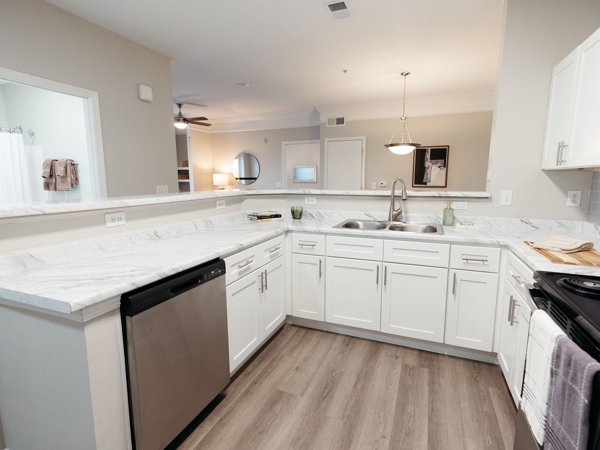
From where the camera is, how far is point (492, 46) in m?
3.05

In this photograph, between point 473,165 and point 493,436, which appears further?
point 473,165

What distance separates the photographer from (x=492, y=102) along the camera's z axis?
4.89 m

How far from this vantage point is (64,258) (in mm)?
1466

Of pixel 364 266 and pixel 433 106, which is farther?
pixel 433 106

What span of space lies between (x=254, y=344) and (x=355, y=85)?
3.90 metres

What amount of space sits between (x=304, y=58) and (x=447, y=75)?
1.98m

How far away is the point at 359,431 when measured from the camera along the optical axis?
156 cm

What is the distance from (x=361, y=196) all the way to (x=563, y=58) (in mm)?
1680

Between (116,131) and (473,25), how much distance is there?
3.44 metres

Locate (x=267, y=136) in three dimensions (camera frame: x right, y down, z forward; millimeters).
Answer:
(-724, -2002, 6887)

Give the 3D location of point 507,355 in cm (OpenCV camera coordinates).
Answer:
(122, 77, 176)

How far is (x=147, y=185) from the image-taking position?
3.34m

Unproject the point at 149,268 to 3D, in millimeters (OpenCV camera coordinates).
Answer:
(-654, 188, 1330)

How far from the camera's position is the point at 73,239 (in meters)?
1.53

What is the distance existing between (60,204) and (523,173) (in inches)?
115

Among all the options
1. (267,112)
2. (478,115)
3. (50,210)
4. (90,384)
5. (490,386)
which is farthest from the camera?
(267,112)

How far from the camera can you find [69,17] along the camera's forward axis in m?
2.52

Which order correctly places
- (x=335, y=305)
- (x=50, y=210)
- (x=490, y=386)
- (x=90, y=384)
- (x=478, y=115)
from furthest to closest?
(x=478, y=115)
(x=335, y=305)
(x=490, y=386)
(x=50, y=210)
(x=90, y=384)

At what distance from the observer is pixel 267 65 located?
11.9 ft

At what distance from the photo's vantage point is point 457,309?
207 cm

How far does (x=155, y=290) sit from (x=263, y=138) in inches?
241

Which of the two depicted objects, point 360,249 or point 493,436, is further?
point 360,249
